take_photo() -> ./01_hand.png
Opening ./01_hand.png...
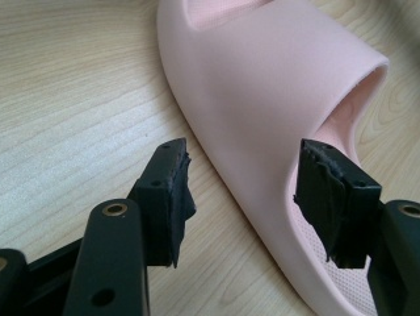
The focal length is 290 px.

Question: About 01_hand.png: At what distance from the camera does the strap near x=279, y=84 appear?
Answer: Depth: 13.7cm.

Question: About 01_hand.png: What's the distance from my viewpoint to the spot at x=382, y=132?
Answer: Roughly 27.5cm.

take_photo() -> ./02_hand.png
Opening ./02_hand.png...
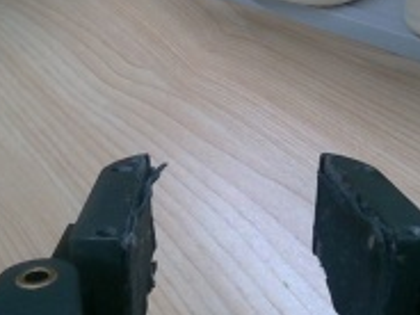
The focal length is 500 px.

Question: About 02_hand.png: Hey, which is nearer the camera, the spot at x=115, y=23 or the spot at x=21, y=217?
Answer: The spot at x=21, y=217, by the look of it.

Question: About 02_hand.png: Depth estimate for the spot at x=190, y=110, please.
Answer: Depth: 25.6cm.

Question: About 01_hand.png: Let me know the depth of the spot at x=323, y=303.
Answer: Around 16.5cm.

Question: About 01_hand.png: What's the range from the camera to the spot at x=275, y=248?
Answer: Estimated at 16.8cm.

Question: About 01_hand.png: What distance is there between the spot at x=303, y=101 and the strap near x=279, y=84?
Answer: approx 1.5cm

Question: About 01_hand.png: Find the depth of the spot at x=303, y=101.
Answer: Looks like 13.3cm.

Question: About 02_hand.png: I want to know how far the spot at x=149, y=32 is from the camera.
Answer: 30.4cm or so.

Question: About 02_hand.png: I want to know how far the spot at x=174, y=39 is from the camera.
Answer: The camera is 29.4cm from the spot at x=174, y=39.

